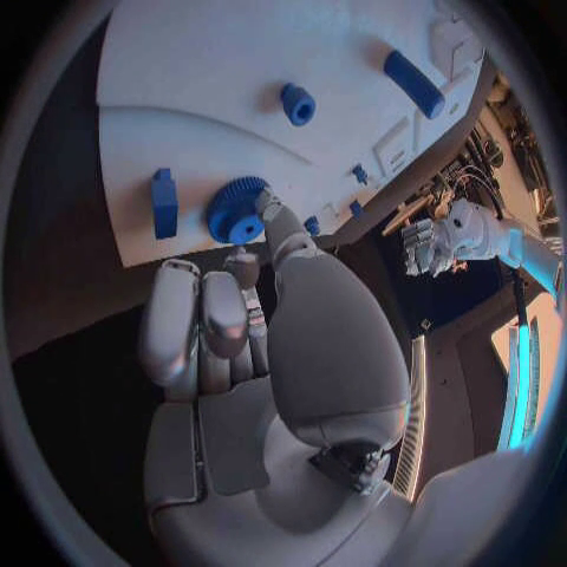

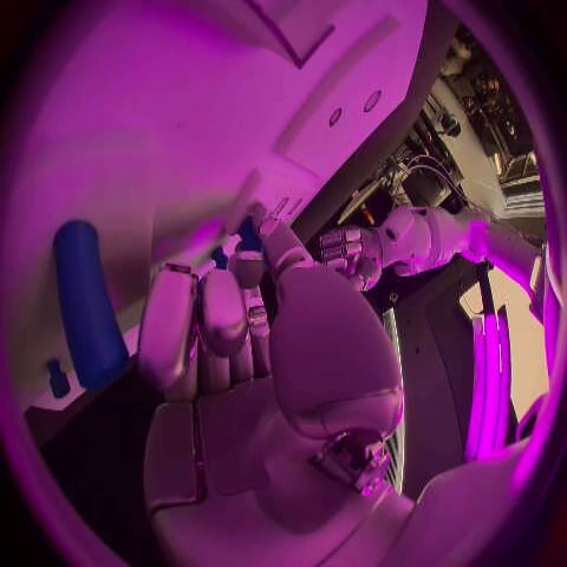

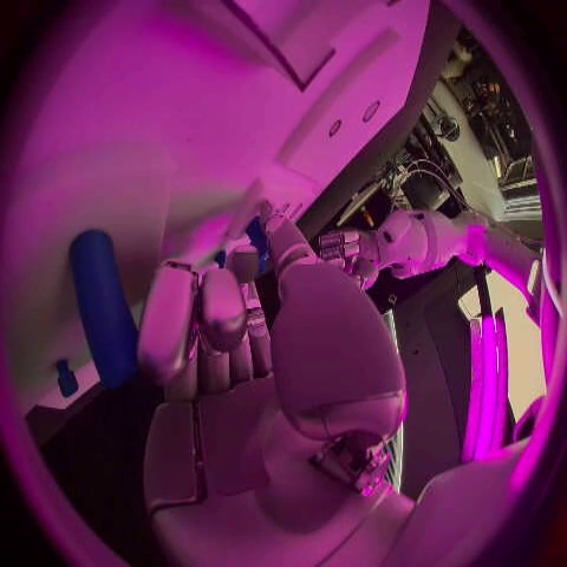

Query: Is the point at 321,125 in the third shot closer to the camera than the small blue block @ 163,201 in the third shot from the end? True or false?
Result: false
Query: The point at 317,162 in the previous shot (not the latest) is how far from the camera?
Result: 132 millimeters
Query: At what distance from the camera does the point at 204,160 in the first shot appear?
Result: 76 millimeters
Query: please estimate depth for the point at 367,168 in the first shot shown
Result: 170 millimeters
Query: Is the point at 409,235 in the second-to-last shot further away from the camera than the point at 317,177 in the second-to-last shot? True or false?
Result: true
